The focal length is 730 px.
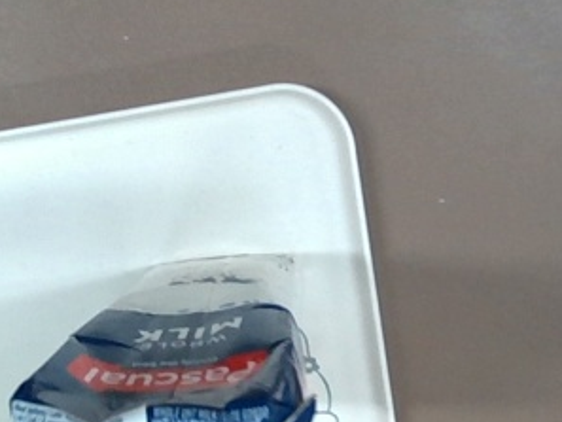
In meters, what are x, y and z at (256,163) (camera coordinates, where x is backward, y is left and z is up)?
(-0.359, 0.012, 0.023)

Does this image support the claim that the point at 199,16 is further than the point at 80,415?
Yes

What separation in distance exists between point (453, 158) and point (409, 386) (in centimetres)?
12.3

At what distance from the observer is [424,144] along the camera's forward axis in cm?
36.0

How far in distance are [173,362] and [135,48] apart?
190 mm

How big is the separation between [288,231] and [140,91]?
0.100 metres

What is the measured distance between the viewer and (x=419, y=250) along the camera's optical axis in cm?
37.0

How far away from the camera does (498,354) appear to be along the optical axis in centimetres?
37.8

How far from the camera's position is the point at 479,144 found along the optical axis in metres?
0.359

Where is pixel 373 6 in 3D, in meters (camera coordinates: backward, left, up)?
(-0.350, -0.044, 0.097)

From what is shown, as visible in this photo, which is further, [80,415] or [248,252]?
[248,252]

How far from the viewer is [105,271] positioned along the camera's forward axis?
373 millimetres

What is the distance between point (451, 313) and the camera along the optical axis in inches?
14.78

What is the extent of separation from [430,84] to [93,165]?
0.169 m

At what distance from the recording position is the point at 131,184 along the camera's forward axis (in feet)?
1.197

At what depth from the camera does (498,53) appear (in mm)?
351

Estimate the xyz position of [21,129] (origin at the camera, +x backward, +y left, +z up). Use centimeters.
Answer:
(-36.2, 12.6, 4.0)

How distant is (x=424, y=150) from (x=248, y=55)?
0.098m

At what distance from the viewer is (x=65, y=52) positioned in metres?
0.361

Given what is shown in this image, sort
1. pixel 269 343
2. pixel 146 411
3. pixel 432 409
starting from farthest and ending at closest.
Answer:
1. pixel 432 409
2. pixel 269 343
3. pixel 146 411

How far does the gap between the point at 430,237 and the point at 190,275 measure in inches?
4.78

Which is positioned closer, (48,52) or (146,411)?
(146,411)

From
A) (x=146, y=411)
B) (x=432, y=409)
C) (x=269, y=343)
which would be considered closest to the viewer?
(x=146, y=411)
